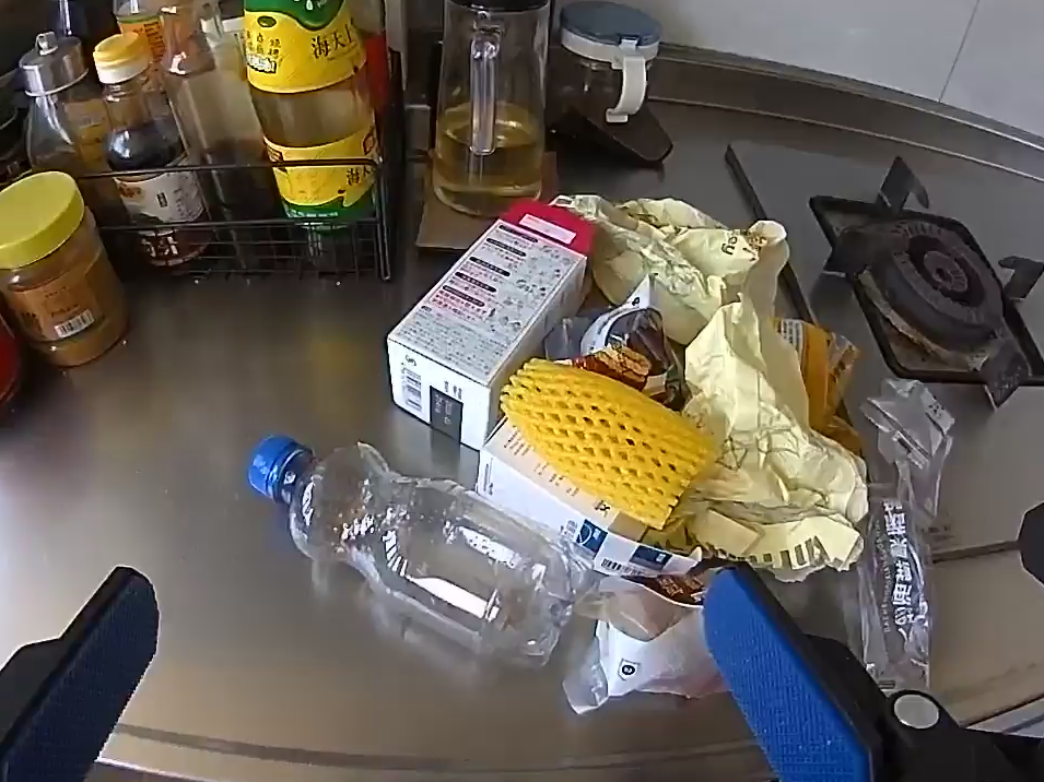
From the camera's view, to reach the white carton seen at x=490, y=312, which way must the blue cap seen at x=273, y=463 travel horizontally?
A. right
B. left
A.
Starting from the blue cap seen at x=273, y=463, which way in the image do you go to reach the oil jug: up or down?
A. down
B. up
B.
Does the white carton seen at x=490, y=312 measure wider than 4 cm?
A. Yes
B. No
A.
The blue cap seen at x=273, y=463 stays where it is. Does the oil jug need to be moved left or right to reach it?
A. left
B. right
A.
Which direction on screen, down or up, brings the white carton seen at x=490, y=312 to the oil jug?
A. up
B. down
A.
